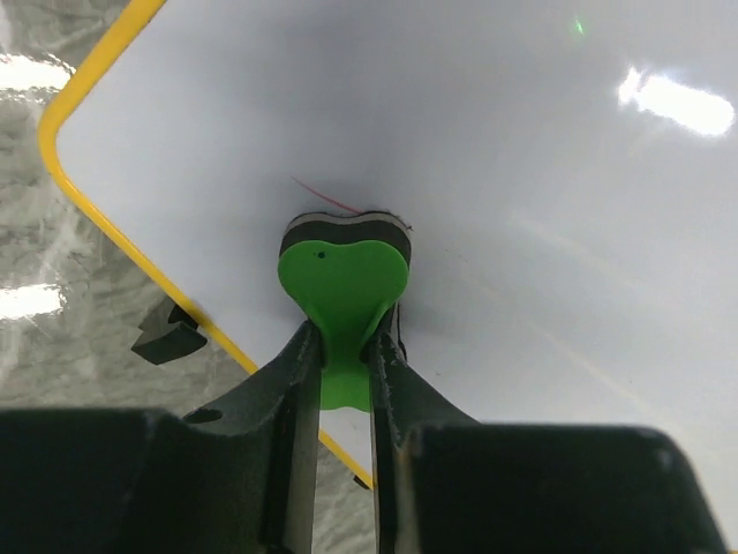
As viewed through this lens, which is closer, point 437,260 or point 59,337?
point 437,260

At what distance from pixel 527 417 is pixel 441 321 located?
0.208 feet

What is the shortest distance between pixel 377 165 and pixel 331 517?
0.249m

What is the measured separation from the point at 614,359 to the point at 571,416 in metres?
0.032

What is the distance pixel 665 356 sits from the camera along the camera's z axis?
17.8 cm

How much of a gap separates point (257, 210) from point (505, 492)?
0.395 ft

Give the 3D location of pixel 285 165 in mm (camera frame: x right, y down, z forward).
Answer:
(-24, -33, 131)

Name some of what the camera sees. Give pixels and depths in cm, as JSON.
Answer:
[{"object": "green eraser", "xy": [343, 271], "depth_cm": 12.6}, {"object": "board", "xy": [484, 173], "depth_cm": 14.5}]

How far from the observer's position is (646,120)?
5.37 inches

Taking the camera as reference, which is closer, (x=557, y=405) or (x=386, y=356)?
(x=386, y=356)

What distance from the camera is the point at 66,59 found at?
0.151 m

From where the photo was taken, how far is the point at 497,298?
6.61 inches

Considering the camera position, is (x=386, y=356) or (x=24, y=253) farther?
(x=24, y=253)

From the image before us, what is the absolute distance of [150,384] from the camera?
0.206m

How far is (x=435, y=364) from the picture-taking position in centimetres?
18.2

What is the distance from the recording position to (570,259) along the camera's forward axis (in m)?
0.159

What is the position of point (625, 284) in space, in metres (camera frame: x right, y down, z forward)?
(0.095, 0.002, 0.164)

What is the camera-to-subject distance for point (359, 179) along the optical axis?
13.5 cm
